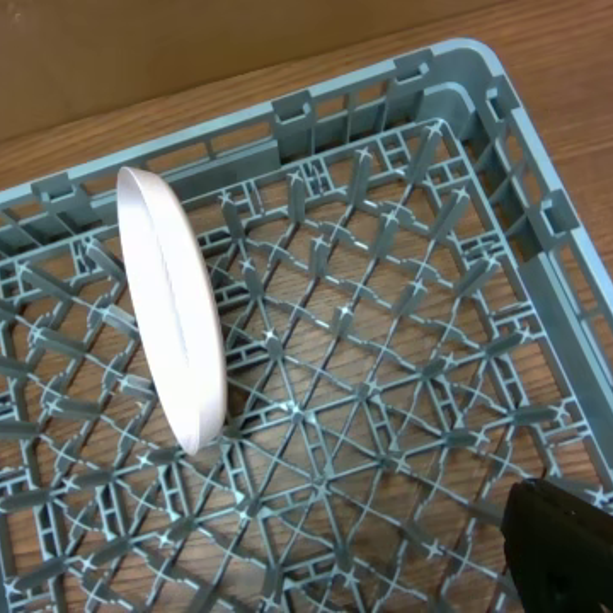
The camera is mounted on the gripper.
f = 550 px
Looking at the image, how far left or right of the fingertips is the grey rack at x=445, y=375, in m? Tell me briefly. Answer: My estimate is 0.156 m to the right.
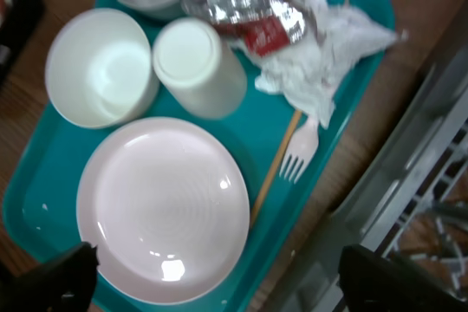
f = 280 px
Looking at the image, how far left or right of the fingertips is the tan stick, in m? Tell me briefly. Answer: My estimate is 0.077 m to the right.
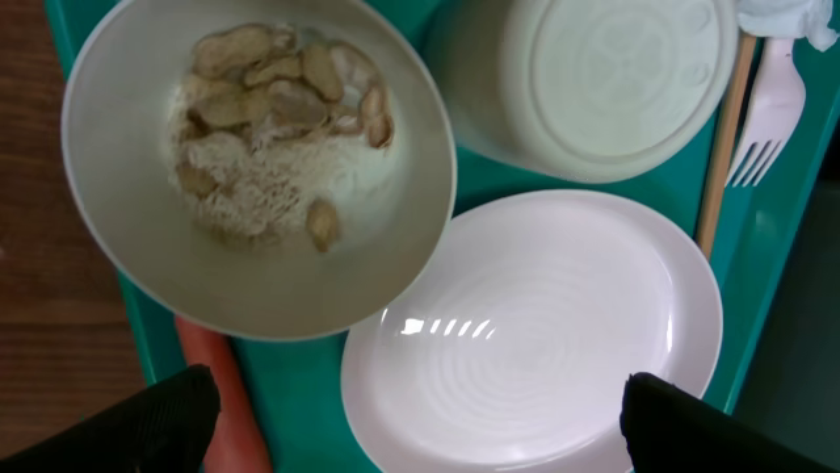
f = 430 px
Looking at the image, how far left or right of the fingertips is the white bowl at x=295, y=294, in m? Tell me briefly. Answer: My estimate is 0.052 m to the left.
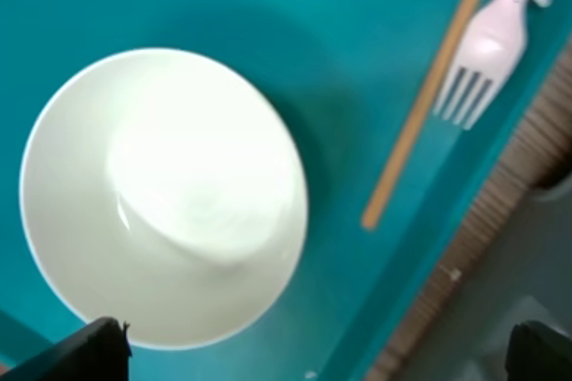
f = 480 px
Looking at the image, how far left or right of the fingertips is the bowl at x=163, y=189, in m? Tell me briefly. Answer: My estimate is 0.077 m to the left.
